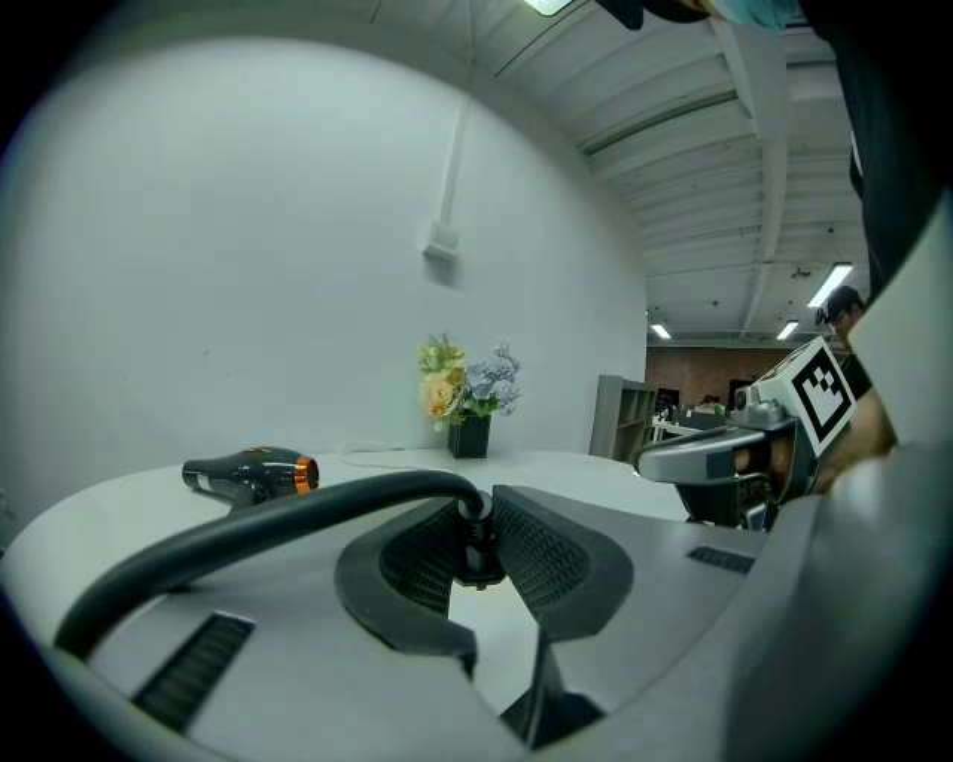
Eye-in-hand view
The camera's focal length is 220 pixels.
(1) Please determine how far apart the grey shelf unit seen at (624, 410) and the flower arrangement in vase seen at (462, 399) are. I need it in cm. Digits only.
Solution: 122.4
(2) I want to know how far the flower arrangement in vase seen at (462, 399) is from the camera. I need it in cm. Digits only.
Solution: 52.5
